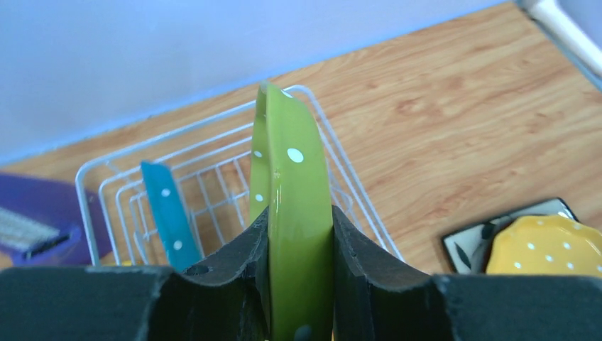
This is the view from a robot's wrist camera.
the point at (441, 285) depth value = 4 centimeters
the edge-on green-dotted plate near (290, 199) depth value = 10 centimeters
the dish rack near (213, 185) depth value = 48 centimeters
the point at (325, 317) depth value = 10 centimeters
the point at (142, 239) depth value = 44 centimeters
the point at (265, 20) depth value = 46 centimeters
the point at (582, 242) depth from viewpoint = 42 centimeters
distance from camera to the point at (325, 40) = 55 centimeters
